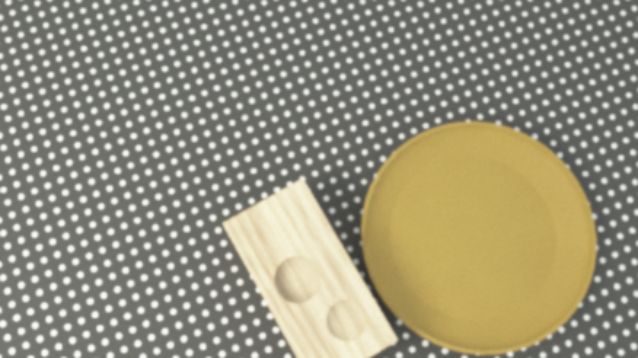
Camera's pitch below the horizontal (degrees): 76°
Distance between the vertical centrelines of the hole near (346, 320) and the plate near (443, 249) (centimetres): 13.7 cm
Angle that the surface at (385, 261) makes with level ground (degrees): 22°
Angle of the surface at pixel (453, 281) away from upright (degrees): 90°
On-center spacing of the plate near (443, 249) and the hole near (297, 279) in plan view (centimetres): 16.0 cm
